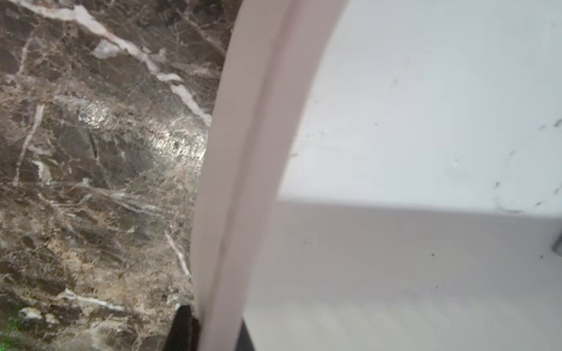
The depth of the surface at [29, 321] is 22.5 cm.
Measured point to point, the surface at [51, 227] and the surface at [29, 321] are 8.8 cm apart.
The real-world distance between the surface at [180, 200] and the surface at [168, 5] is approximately 9.7 cm.
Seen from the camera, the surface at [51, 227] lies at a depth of 18.6 cm.
